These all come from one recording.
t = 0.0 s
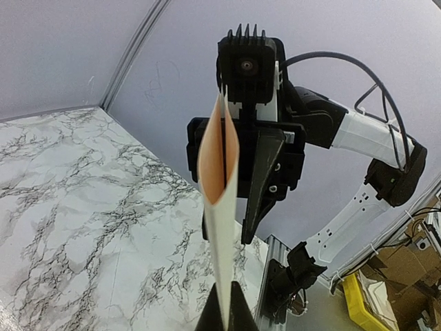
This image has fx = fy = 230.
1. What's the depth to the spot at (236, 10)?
About 55.8 cm from the camera.
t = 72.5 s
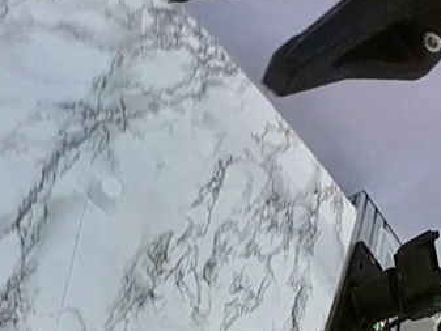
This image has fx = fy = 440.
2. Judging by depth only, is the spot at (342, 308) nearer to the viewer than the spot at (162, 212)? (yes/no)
No.
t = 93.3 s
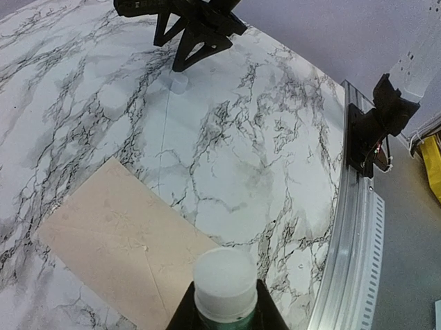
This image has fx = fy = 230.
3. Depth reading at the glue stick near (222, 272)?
The glue stick near (222, 272) sits about 5.8 cm away.
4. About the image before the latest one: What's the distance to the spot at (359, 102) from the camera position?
63.9 cm.
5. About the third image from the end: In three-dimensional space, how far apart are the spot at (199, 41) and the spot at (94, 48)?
~30.4 cm
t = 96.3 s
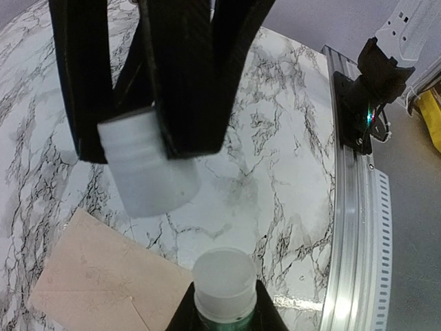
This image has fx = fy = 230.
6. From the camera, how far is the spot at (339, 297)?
22.6 cm.
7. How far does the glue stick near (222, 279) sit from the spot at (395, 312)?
Approximately 35.4 cm.
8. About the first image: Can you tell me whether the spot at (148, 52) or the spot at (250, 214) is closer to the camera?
The spot at (250, 214), I think.
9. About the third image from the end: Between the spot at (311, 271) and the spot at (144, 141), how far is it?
roughly 24.9 cm
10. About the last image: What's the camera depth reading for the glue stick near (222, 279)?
Depth: 5.6 cm.
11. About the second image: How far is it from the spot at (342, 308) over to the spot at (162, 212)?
26.6 cm
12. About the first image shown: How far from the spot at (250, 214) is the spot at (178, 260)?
Straight line: 34.4 cm.
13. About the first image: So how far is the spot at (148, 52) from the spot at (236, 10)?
It's about 30.7 cm.
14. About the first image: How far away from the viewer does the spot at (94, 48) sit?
Its depth is about 52.1 cm.
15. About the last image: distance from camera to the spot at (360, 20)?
Maybe 40.6 cm.
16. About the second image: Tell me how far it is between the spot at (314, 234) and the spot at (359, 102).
About 22.2 cm, straight-line.
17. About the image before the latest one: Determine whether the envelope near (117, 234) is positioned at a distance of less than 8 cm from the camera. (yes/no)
No.
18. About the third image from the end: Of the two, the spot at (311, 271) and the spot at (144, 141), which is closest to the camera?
The spot at (144, 141), I think.
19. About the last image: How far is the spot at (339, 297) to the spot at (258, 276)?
roughly 11.2 cm
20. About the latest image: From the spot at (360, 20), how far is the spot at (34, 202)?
~68.2 cm
